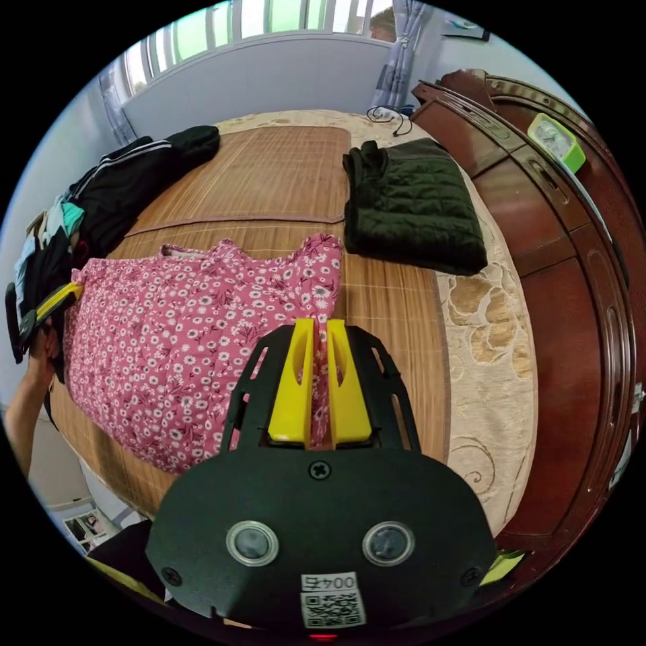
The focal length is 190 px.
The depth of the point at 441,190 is 256 mm.
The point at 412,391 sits 256 mm from the camera.
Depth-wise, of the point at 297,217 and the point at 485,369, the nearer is the point at 485,369.
